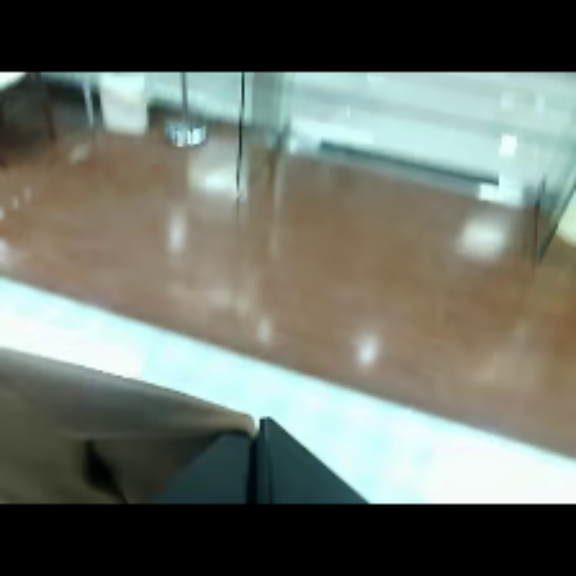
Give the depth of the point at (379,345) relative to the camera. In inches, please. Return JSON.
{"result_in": 40.3}
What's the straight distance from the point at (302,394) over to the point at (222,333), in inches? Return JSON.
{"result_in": 7.3}
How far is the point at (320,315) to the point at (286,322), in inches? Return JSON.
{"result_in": 2.6}
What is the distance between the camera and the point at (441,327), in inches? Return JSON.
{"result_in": 42.0}
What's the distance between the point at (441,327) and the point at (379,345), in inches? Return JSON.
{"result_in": 5.2}
